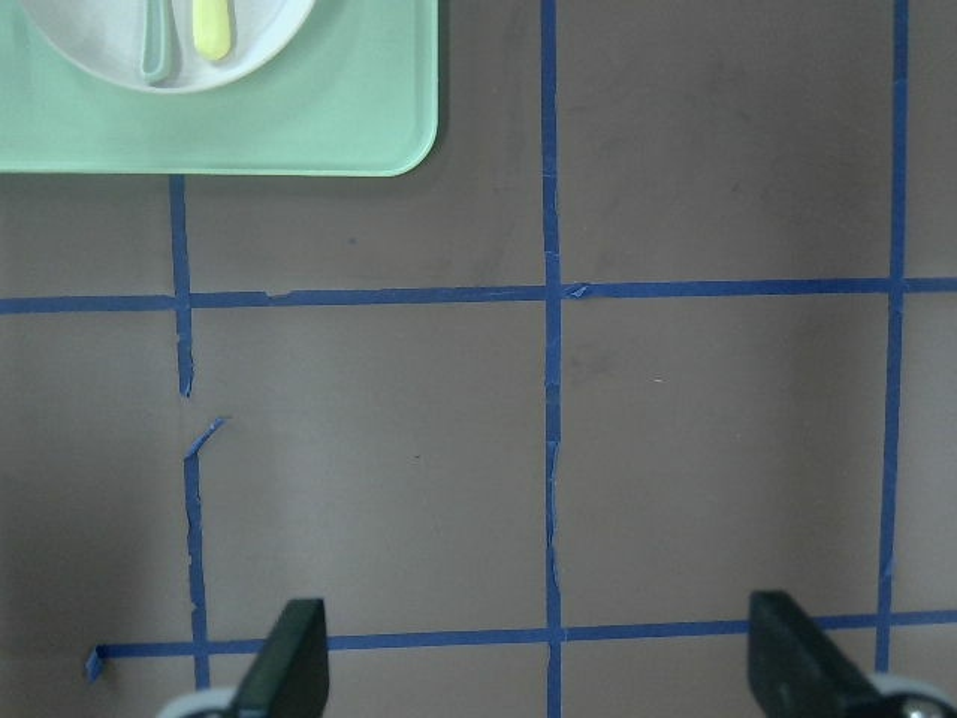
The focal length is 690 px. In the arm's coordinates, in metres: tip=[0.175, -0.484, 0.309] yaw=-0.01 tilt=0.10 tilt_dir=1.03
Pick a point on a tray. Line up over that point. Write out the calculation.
Tray: pixel (344, 103)
Spot straight below the gripper: (481, 436)
Error right in the picture ~ -0.085 m
Error up in the picture ~ 0.221 m
Picture right, in the arm's axes = (cos(yaw), sin(yaw)) = (cos(-0.01), sin(-0.01)) = (1.000, -0.010)
Picture up, in the arm's axes = (-sin(yaw), cos(yaw)) = (0.010, 1.000)
Move = error right * picture right + error up * picture up = -0.085 * (1.000, -0.010) + 0.221 * (0.010, 1.000) = (-0.083, 0.222) m
Target = tip + move = (0.175, -0.484) + (-0.083, 0.222) = (0.092, -0.262) m
Length of the move = sqrt((-0.083)**2 + 0.222**2) = 0.237 m
Lined up to begin with (within 0.02 m)? 0.237 >= 0.02, so no
